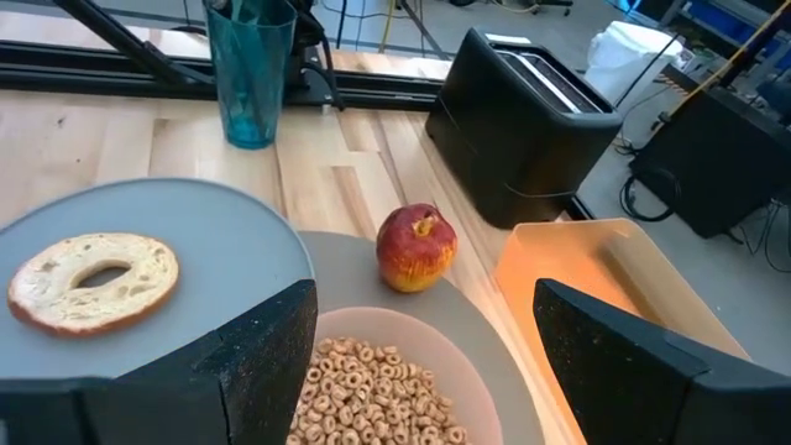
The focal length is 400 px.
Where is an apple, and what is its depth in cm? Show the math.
Location: (415, 236)
Endpoints: (383, 277), (442, 218)
Size in the image = √((442 − 383)² + (277 − 218)²) = 83 px
Real size ≈ 7.9 cm
Distance from the camera = focal length × real size ÷ size in the image = 400 × 7.9 ÷ 83 = 38.1 cm
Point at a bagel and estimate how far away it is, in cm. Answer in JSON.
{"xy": [76, 310], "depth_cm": 29.1}
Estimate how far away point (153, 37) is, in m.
0.589
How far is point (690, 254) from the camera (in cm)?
202.3
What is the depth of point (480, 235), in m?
0.495
